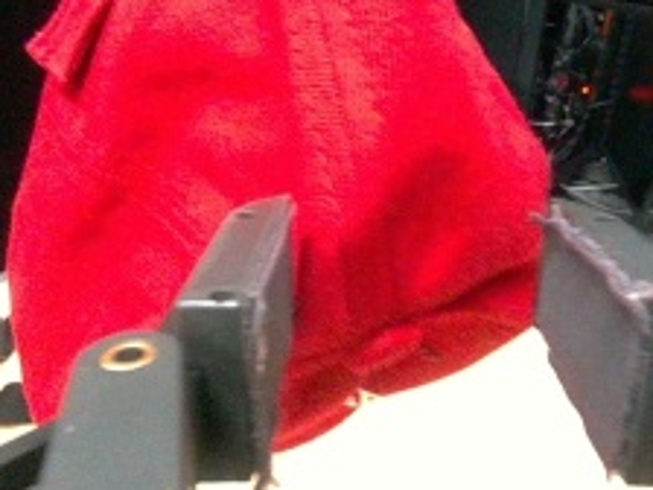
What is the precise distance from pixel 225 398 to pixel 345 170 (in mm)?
52

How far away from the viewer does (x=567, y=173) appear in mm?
2108

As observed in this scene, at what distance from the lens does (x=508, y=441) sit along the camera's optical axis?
0.472 metres

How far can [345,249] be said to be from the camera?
11.3cm

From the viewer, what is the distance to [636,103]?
1829mm

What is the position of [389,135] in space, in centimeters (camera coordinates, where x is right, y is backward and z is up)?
(1.1, -11.3, 2.0)

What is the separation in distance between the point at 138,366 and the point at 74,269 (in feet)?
0.378

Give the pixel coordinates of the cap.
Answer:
(284, 150)

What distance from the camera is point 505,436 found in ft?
1.561

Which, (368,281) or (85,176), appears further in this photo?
(85,176)

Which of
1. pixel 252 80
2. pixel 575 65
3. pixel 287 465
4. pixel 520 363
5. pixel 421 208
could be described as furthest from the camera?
pixel 575 65

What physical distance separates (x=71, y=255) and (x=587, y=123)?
2.146 m

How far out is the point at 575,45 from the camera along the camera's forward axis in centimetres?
194.0

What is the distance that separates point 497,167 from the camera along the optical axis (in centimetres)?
12.0

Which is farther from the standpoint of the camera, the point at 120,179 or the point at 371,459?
the point at 371,459

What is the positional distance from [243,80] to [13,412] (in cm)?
43.4

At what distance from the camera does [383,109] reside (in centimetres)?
11.4

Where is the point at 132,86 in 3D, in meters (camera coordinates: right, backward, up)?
(-0.046, -0.153, 0.038)
